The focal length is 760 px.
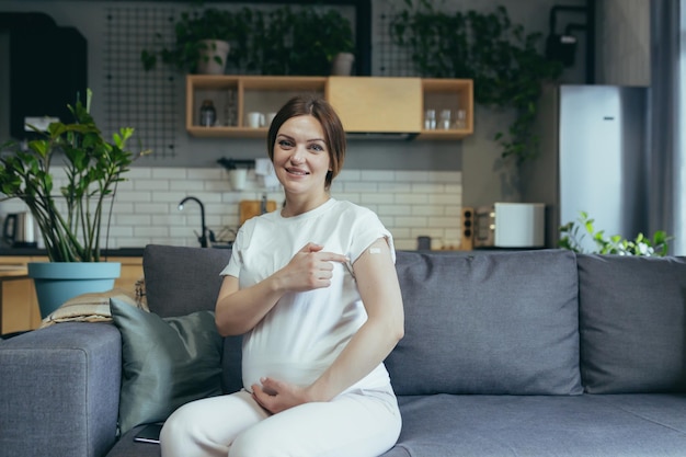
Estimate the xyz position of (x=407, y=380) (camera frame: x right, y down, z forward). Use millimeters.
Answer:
(183, 436, 2164)

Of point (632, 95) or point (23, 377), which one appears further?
point (632, 95)

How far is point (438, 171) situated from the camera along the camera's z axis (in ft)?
18.1

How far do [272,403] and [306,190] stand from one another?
20.5 inches

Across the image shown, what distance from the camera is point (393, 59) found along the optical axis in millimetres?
5496

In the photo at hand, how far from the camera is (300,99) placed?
189 centimetres

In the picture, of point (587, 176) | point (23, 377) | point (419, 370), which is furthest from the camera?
point (587, 176)

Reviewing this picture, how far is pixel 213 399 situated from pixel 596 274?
1.26 meters

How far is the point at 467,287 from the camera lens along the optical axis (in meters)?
2.22

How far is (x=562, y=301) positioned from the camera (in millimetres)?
2266

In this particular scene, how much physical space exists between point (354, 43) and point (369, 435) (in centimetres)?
419

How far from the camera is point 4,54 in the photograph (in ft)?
17.1

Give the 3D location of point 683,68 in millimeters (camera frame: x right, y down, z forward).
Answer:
(1854, -872, 4121)

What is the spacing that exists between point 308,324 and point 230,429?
29cm

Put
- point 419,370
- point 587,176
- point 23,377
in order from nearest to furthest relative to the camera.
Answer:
point 23,377, point 419,370, point 587,176

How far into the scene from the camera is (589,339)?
2281mm

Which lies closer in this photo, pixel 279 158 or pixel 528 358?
pixel 279 158

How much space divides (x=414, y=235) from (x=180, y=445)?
13.1 feet

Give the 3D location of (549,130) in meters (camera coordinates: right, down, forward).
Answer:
(1.33, -0.63, 4.87)

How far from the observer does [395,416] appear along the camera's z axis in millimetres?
1705

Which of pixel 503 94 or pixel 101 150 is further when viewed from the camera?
pixel 503 94

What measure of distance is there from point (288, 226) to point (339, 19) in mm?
3744

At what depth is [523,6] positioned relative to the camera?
5.56 meters
